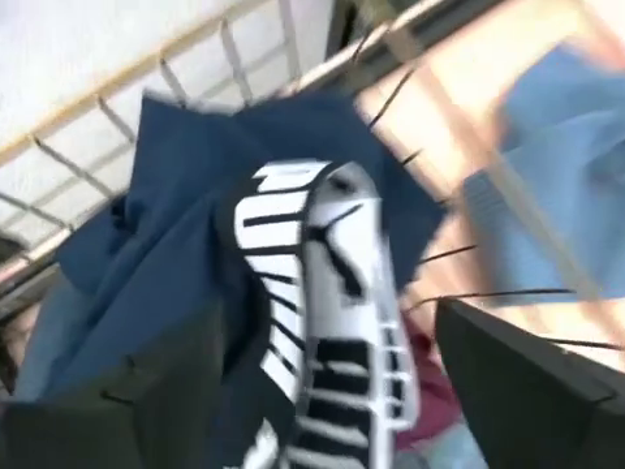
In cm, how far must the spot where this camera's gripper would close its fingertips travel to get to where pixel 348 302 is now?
1.3

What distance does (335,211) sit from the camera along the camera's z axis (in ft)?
0.42

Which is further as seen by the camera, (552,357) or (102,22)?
(102,22)

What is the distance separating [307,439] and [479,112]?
25.0 cm

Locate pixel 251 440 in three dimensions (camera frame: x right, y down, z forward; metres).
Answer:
(-0.017, 0.059, 0.119)

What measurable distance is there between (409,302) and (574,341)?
10.8cm

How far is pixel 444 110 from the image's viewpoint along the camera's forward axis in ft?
0.95

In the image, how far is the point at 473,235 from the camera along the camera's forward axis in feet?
0.92

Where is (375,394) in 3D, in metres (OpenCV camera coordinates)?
(0.017, 0.043, 0.114)

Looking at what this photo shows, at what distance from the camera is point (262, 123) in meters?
0.17

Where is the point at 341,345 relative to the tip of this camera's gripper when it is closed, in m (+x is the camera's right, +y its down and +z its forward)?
(0.004, 0.011, 0.010)

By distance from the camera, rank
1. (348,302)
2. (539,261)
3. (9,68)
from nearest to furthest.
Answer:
(348,302), (539,261), (9,68)

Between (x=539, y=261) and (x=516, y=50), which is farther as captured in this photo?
(x=516, y=50)

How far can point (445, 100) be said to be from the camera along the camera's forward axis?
11.48 inches

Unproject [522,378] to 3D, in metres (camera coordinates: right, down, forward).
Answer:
(0.036, 0.025, 0.074)

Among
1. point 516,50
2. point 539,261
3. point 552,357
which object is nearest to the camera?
point 552,357

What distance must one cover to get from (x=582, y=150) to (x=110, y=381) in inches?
9.99

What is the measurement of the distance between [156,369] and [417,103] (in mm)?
267

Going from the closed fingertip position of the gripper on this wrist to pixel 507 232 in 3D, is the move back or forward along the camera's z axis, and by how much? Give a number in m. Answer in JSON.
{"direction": "forward", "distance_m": 0.141}

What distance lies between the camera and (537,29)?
0.30 metres

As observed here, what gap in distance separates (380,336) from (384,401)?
0.057 feet

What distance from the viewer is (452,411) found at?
0.605ft

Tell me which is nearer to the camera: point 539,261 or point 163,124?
point 163,124

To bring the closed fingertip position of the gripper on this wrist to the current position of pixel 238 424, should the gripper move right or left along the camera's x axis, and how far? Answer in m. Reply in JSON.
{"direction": "left", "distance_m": 0.025}

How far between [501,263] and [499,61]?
0.14m

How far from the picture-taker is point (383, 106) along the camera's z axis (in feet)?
0.95

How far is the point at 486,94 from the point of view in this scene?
11.54 inches
